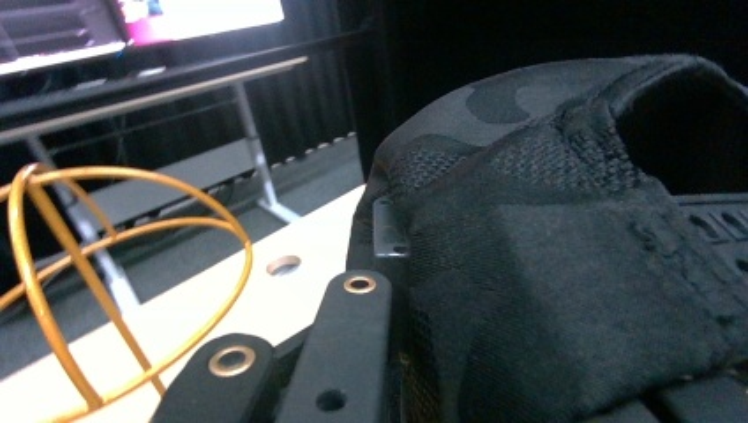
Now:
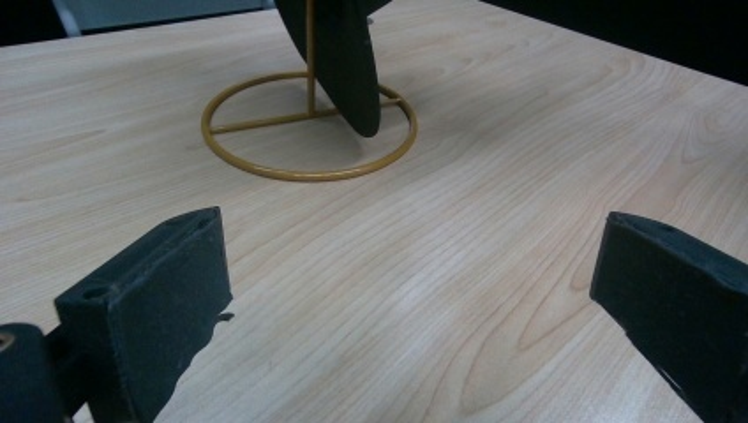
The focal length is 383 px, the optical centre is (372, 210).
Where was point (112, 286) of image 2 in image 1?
on the gripper
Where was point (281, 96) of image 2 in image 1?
out of view
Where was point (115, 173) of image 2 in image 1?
out of view
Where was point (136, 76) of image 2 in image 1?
out of view
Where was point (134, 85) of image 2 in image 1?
out of view
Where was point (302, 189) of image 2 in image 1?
out of view
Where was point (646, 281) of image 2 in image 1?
on the gripper
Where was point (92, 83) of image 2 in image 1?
out of view
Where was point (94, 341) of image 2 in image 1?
on the gripper
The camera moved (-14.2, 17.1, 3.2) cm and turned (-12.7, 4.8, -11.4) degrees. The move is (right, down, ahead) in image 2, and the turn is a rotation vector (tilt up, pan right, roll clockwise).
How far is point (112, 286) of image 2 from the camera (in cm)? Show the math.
In image 1: it moves with the camera, so can't triangulate
Depth ≈ 5.9 cm
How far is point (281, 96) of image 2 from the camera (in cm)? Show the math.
In image 1: out of view, so can't triangulate
Depth ≈ 31.6 cm
